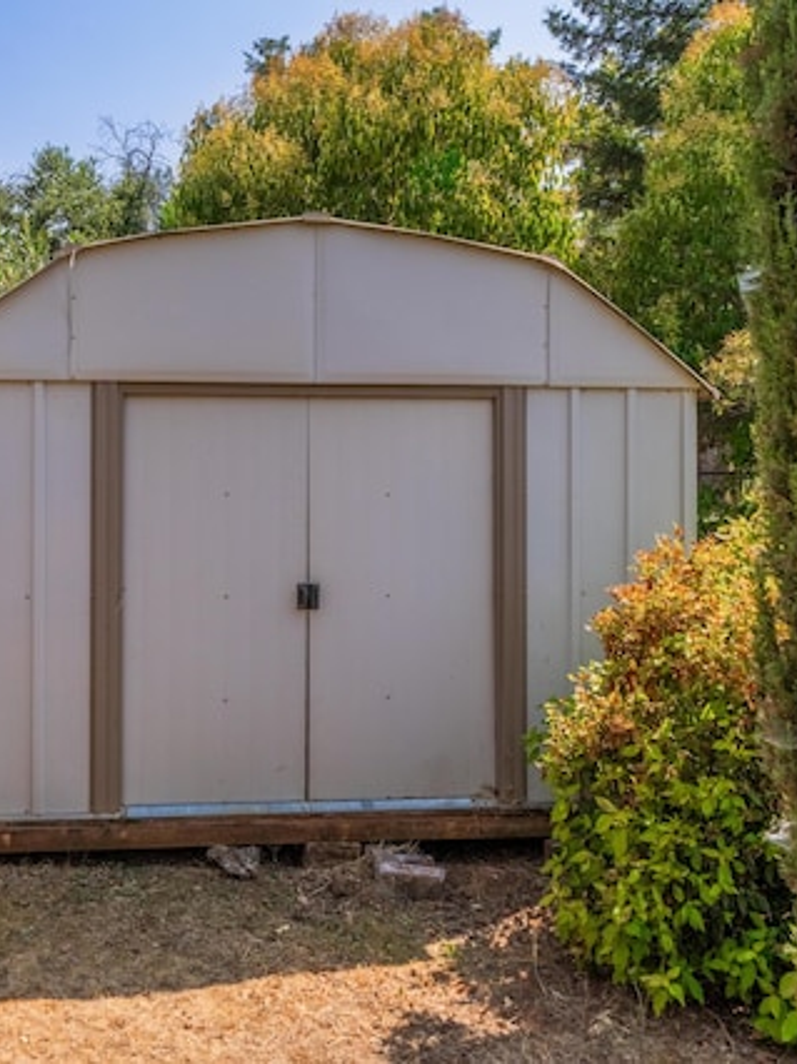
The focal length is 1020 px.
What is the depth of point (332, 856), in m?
4.082
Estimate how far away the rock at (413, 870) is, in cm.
385.7
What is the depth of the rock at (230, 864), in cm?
401.2
